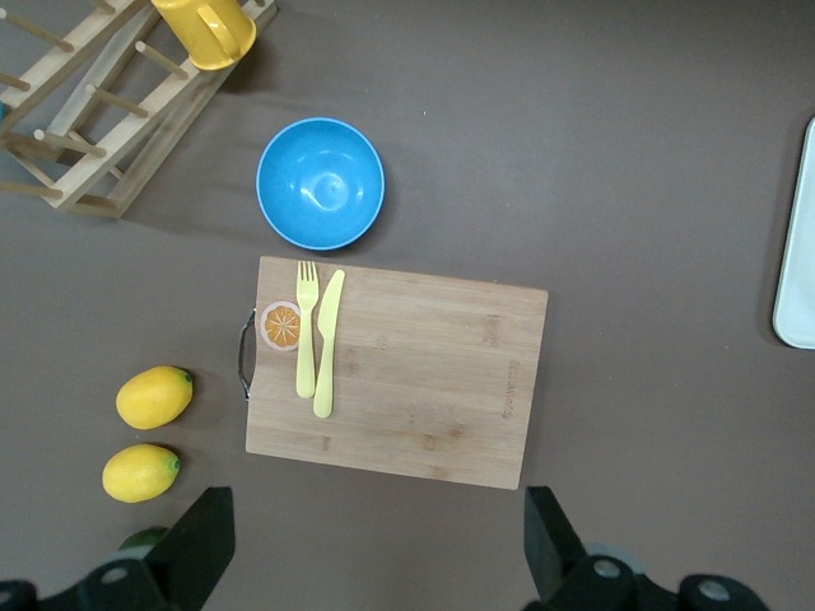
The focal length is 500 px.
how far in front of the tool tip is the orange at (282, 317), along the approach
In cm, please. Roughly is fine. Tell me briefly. It's 40 cm.
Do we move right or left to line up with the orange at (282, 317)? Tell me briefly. Left, judging by the image.
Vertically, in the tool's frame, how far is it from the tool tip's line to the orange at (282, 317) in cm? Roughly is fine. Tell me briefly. About 2 cm up.
